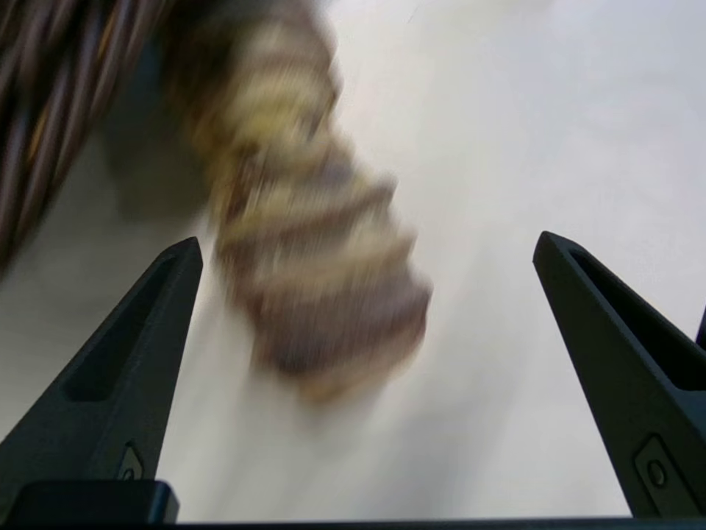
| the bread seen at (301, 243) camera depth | 15 centimetres |
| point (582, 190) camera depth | 23 centimetres |
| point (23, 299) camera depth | 16 centimetres |
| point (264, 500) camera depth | 17 centimetres |
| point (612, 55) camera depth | 25 centimetres |
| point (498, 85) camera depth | 23 centimetres |
